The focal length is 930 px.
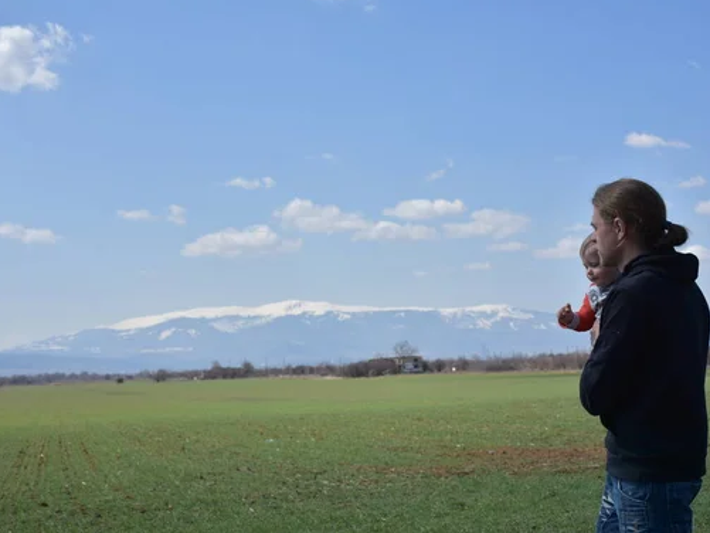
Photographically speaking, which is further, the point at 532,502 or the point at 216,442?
the point at 216,442

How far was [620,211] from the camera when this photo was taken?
3974 millimetres

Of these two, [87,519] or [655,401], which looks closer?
[655,401]

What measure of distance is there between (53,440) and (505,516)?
28657mm

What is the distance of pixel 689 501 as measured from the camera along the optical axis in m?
3.84

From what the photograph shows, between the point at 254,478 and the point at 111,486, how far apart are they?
3.03 meters

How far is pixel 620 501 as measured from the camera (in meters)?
3.90

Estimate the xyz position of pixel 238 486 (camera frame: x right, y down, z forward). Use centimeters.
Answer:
(-233, 443, 1873)

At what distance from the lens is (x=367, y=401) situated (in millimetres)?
65815

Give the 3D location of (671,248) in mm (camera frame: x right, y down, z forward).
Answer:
(1353, -76, 3950)

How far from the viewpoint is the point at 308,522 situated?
44.4ft

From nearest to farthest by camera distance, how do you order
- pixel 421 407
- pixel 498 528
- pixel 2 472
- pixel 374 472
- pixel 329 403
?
pixel 498 528, pixel 374 472, pixel 2 472, pixel 421 407, pixel 329 403

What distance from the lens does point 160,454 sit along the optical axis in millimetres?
27777

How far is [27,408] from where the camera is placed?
257ft

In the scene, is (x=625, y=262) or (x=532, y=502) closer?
(x=625, y=262)

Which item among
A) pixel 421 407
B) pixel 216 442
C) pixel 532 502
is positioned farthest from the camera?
pixel 421 407

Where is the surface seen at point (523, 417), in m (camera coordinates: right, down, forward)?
(6.78, 6.07, 37.21)

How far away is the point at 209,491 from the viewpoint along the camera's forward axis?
60.0ft

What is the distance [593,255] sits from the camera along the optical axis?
461 cm

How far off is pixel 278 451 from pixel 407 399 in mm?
41943

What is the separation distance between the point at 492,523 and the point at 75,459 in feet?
60.2

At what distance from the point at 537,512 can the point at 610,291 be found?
984 cm

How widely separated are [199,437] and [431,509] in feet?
71.1
